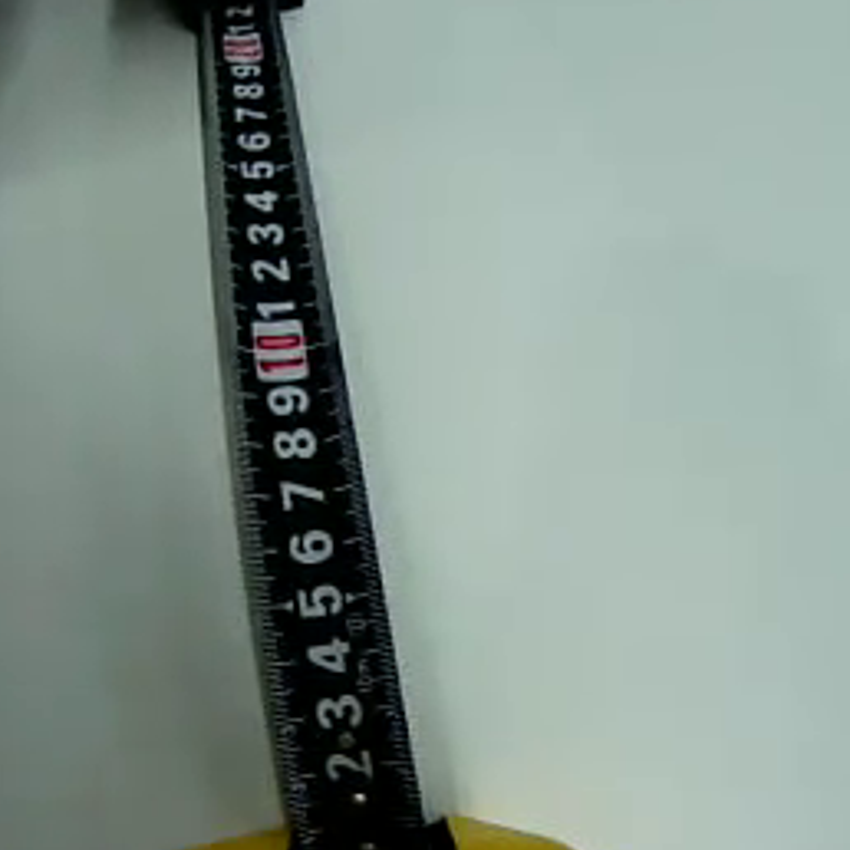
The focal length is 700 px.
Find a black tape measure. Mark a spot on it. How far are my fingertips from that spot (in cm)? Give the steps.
Where the fingertips would meet: pixel (399, 816), depth ≈ 12.5 cm
Black tape measure: pixel (314, 588), depth ≈ 12.1 cm
Forward = object depth - fingertip depth = 12.1 - 12.5 = -0.4 cm
Right of the fingertips ≈ -1.5 cm
Down from the fingertips ≈ -4.6 cm
Total distance = sqrt(forward^2 + right^2 + down^2) = sqrt((-0.4)^2 + (-1.5)^2 + (-4.6)^2) = 4.9 cm
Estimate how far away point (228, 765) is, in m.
0.130
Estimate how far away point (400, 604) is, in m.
0.136
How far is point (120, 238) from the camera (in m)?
0.160
